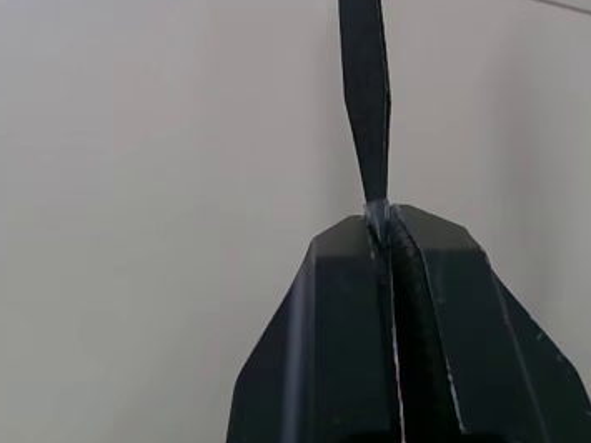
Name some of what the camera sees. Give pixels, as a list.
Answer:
- tweezers (360,52)

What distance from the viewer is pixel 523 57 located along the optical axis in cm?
15.7

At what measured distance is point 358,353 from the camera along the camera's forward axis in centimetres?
6.4

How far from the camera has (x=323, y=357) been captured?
0.064m

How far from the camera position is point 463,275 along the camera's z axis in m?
0.071

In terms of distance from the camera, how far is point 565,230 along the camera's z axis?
129 millimetres

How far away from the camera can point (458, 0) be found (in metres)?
0.171

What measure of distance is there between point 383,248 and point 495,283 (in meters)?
0.017

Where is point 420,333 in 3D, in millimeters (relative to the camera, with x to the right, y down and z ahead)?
(13, 11, 68)

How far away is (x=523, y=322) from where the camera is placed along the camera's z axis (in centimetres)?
6.6

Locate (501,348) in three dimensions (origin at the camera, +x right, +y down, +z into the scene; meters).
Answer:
(0.020, 0.012, 0.063)

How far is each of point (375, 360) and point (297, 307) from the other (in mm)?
10

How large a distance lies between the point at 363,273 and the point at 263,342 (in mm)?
13

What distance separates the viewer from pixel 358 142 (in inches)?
4.35
